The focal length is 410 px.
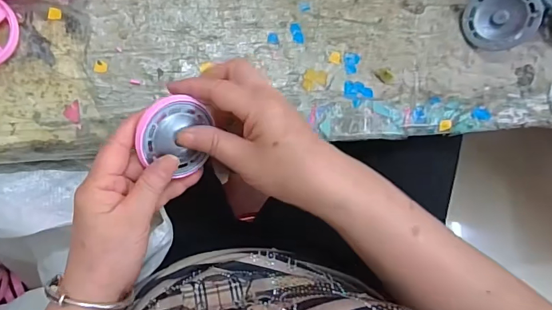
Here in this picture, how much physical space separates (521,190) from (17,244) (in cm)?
126.6

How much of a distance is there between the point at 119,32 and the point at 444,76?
306 millimetres

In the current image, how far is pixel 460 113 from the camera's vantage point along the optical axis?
0.418 meters

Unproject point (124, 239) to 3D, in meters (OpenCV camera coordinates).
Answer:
(-0.105, 0.059, 0.271)

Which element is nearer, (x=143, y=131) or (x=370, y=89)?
(x=143, y=131)

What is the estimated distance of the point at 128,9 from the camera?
0.352 metres

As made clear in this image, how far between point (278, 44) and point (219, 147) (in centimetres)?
13.7

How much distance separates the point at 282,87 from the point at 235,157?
116 millimetres

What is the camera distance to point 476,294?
0.299m

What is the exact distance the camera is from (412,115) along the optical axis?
1.334ft

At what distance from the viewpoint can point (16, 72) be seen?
0.328 meters

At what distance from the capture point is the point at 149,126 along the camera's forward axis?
0.288m

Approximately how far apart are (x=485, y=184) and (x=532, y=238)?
180mm

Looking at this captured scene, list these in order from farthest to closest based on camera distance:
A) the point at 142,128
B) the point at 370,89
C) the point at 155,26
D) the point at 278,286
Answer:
the point at 370,89, the point at 155,26, the point at 278,286, the point at 142,128

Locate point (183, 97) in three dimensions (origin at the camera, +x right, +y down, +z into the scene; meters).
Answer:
(-0.070, -0.043, 0.296)

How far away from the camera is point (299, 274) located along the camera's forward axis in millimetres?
330

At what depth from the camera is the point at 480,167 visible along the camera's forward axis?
1345 millimetres

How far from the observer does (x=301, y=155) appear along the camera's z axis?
0.279 meters

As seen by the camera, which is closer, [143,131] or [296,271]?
[143,131]

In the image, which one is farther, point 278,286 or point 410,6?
point 410,6

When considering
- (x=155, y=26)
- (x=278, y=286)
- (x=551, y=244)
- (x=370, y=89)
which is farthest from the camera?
(x=551, y=244)

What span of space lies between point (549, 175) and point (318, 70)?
108.5cm

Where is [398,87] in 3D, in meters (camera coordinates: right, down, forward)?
(0.110, -0.063, 0.404)
